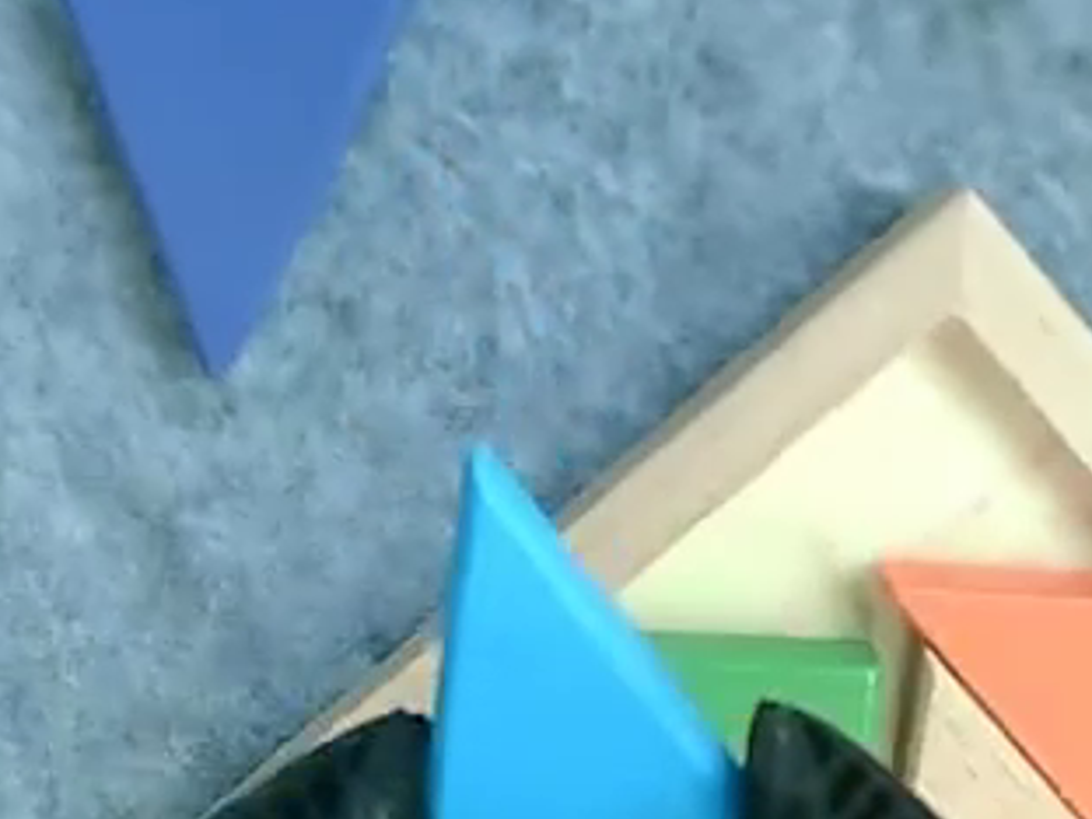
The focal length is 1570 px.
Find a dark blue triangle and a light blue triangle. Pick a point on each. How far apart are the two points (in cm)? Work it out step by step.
Dark blue triangle: pixel (260, 43), depth ~ 15.2 cm
Light blue triangle: pixel (558, 743), depth ~ 11.6 cm
Offset in the image plane ~ 6.8 cm
Depth offset = 15.2 - 11.6 = 3.6 cm
Distance = sqrt(offset in the image plane**2 + depth offset**2) = sqrt(6.8**2 + 3.6**2) = 7.7 cm
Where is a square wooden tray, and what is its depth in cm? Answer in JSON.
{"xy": [995, 267], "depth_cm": 15.9}
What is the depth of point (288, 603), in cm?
18.0
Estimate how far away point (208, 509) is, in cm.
17.7
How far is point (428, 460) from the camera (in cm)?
17.5
